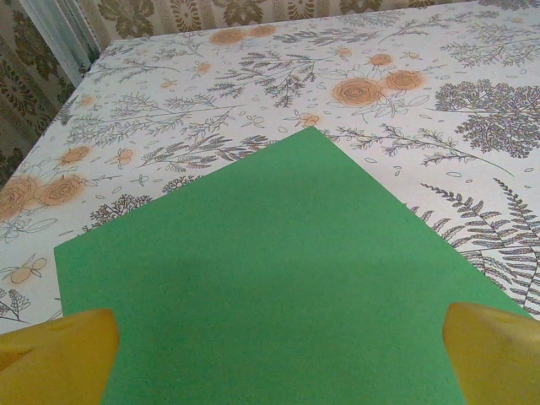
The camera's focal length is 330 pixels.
How much does the wrist need to advance for the fingertips to be even with the thin bright green paper sheet at 278,282?
A. 6.8 cm
B. 3.2 cm
A
